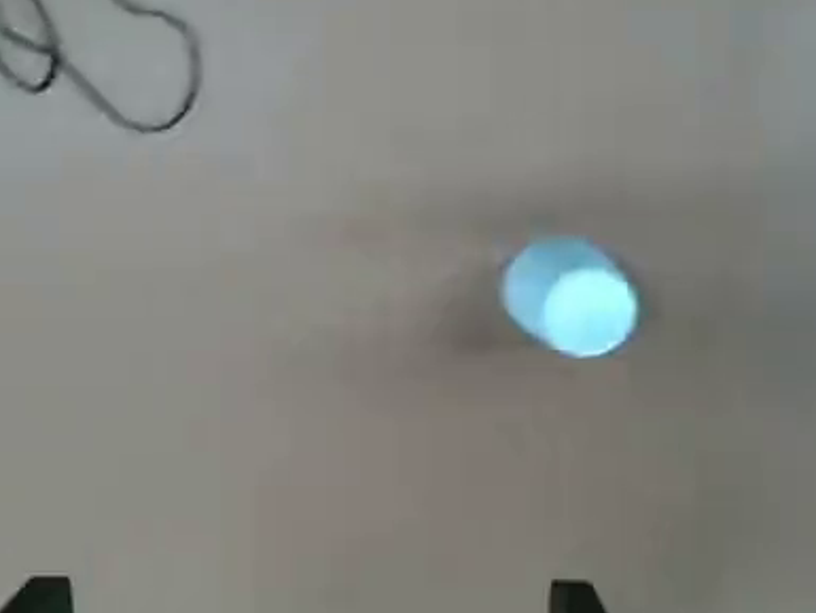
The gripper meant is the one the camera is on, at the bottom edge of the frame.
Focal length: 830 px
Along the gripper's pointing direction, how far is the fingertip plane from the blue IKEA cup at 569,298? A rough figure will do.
35 centimeters forward.
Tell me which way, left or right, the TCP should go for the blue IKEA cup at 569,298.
Should be right.
